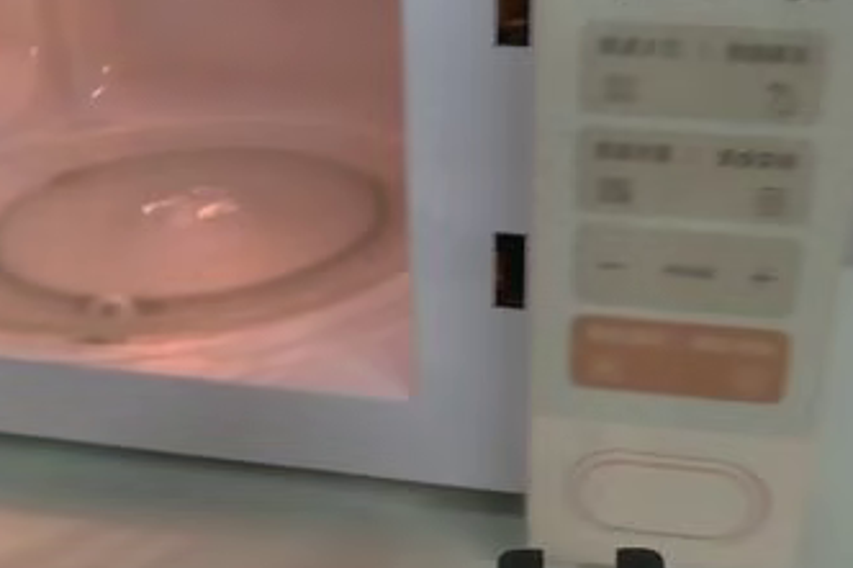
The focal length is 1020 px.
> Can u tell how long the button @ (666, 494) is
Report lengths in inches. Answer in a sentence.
In the real world, the longest dimension of the button @ (666, 494) is about 2.2 in.
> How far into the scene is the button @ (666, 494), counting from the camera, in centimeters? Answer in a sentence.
The range from the camera to the button @ (666, 494) is 28.6 cm.
